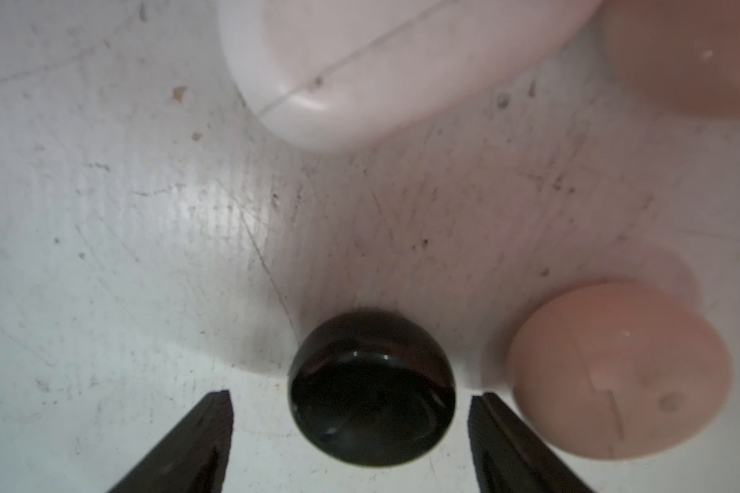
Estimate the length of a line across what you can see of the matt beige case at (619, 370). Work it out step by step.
Physical size ≈ 4.8 cm
Edges: (590, 285), (649, 455)
Size in the image = √((649 - 590)² + (455 - 285)²) = 180 px
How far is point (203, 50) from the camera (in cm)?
7.0
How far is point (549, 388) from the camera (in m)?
0.080
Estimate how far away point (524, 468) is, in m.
0.070
